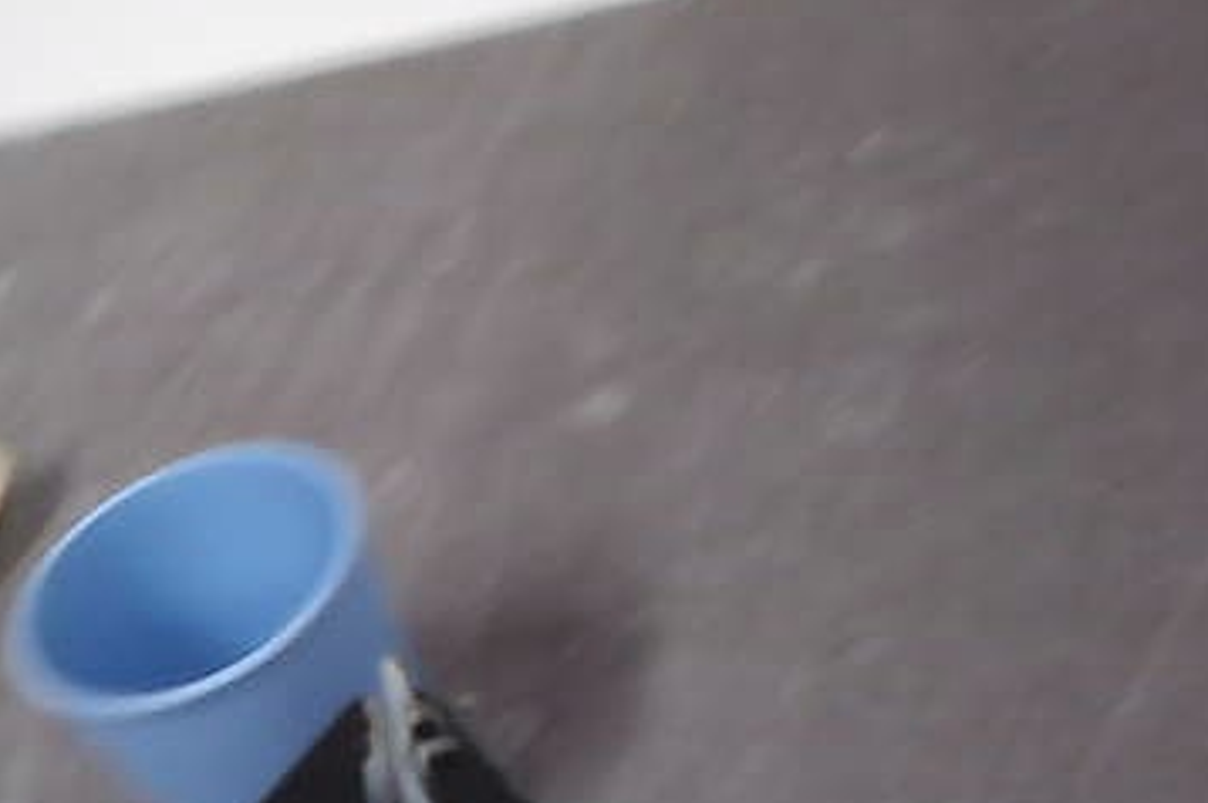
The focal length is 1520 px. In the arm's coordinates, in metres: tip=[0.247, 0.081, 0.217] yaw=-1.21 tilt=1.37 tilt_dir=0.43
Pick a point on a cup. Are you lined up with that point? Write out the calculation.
Cup: pixel (207, 619)
Going straight down, the gripper lands: below the image
Gap right in the image ≈ -0.091 m
Gap up in the image ≈ 0.202 m
Image right, in the arm's axes = (cos(yaw), sin(yaw)) = (cos(-1.21), sin(-1.21)) = (0.353, -0.936)
Image up, in the arm's axes = (-sin(yaw), cos(yaw)) = (0.936, 0.353)
Move = gap right * image right + gap up * image up = -0.091 * (0.353, -0.936) + 0.202 * (0.936, 0.353) = (0.157, 0.156) m
Goal = tip + move = (0.247, 0.081) + (0.157, 0.156) = (0.404, 0.237) m
Distance to move = sqrt(0.157^2 + 0.156^2) = 0.221 m
Lined up (within 0.02 m)? 0.221 >= 0.02, so no
